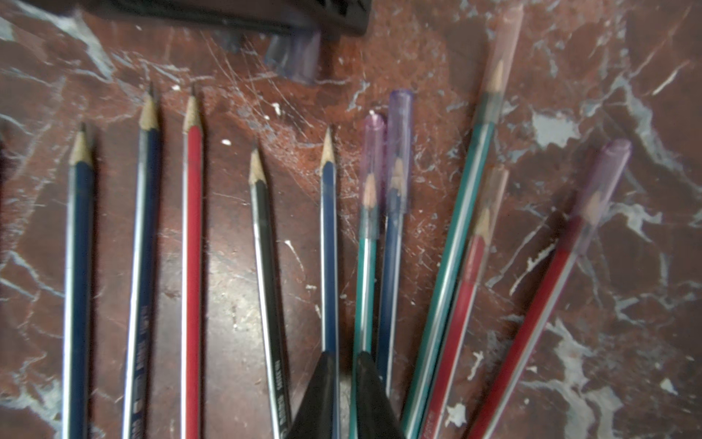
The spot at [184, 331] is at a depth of 10.2 centimeters.
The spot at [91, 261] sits 10.8 centimeters from the camera.
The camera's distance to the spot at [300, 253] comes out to 10.8 centimeters.
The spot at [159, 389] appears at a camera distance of 10.9 centimeters.
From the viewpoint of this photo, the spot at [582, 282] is 10.9 centimeters away.
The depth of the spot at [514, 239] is 10.9 centimeters.
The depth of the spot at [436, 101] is 10.7 centimeters.
